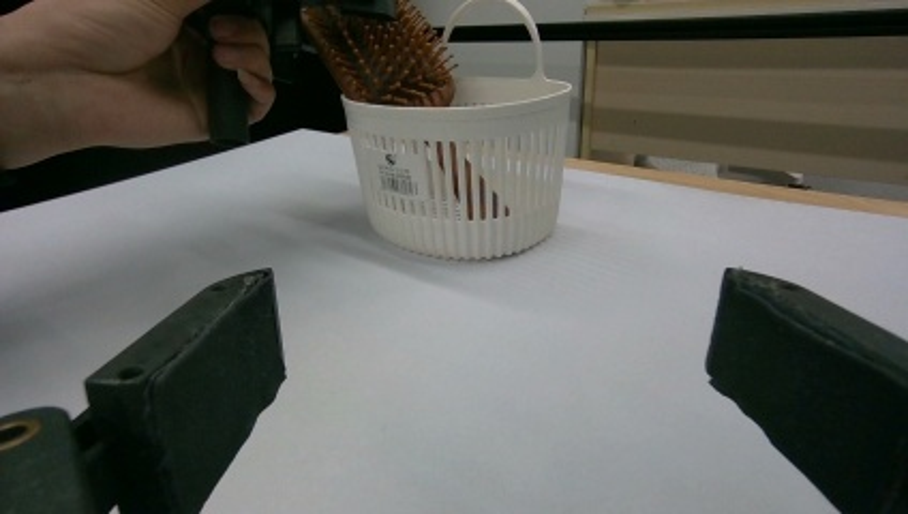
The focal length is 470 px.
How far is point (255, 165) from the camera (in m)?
0.534
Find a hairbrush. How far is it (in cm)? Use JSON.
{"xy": [375, 52], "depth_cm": 32.7}
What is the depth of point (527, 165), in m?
0.287
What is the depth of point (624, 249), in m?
0.316
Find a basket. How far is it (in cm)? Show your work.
Position in the image: (461, 176)
Opposite edges: (357, 156), (569, 111)
Apparent size = sqrt((569 - 357)^2 + (156 - 111)^2) = 217 px
Physical size ≈ 14.0 cm
Distance from the camera = focal length * physical size / apparent size = 470 * 14.0 / 217 = 30.3 cm
